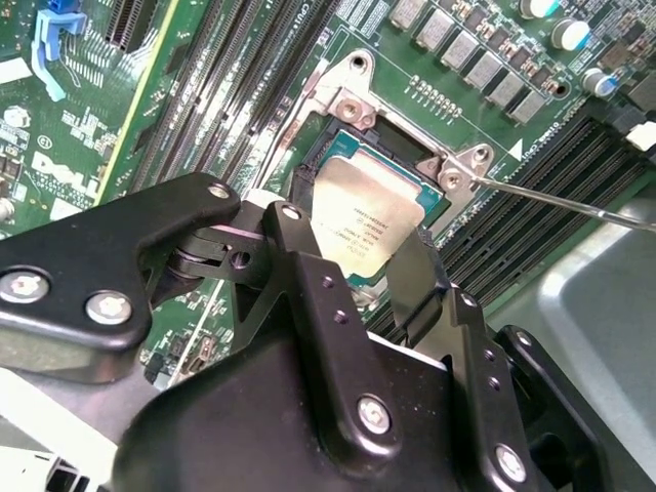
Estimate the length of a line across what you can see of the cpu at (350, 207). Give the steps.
Real size ≈ 4.1 cm
Edges: (314, 184), (402, 242)
Size in the image = sqrt((402 - 314)^2 + (242 - 184)^2) = 105 px
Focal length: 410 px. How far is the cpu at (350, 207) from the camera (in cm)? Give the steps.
Distance from the camera = focal length * real size / size in the image = 410 * 4.1 / 105 = 16.0 cm
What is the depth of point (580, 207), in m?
0.110
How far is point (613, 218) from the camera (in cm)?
10.5
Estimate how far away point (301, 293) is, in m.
0.083
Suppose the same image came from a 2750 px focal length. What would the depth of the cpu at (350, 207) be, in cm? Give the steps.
Distance from the camera = focal length * real size / size in the image = 2750 * 4.1 / 105 = 107.4 cm
